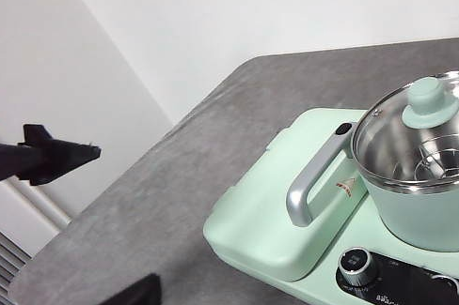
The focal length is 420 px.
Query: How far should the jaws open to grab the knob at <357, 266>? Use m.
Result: around 0.032 meters
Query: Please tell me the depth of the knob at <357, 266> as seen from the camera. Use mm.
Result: around 401 millimeters
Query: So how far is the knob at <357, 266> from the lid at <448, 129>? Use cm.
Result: around 14.9 centimeters
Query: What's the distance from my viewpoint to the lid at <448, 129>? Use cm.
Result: around 38.0 centimeters
